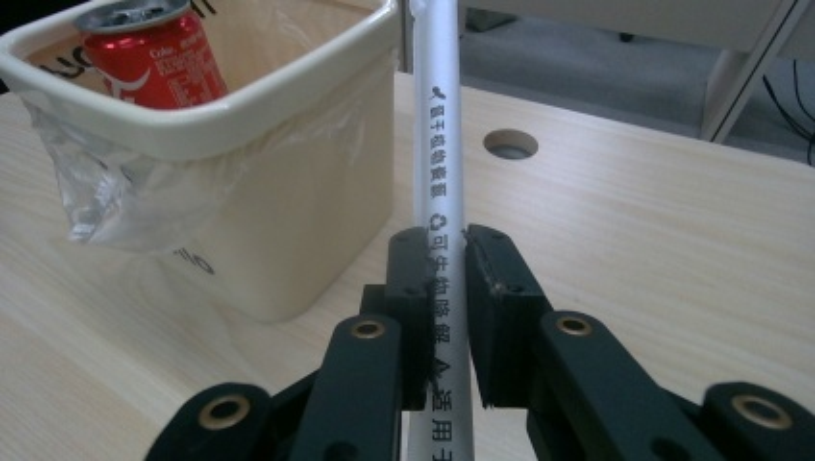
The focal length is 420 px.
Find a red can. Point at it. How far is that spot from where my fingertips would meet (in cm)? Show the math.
Where the fingertips would meet: pixel (439, 254), depth ≈ 11.2 cm
Red can: pixel (152, 58), depth ≈ 19.8 cm
Ahead = object depth - fingertip depth = 19.8 - 11.2 = 8.6 cm
Right of the fingertips ≈ -13.0 cm
Down from the fingertips ≈ -8.9 cm
Straight-line distance = √(ahead² + right² + down²) = √(8.6² + (-13.0)² + (-8.9)²) = 17.9 cm
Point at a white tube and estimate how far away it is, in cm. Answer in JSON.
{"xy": [437, 181], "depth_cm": 10.9}
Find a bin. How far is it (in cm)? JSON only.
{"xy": [239, 123], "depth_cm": 15.7}
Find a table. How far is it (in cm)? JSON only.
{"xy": [673, 250], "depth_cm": 28.9}
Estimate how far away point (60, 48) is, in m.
0.221
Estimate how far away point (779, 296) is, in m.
0.262
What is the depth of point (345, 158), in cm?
23.0
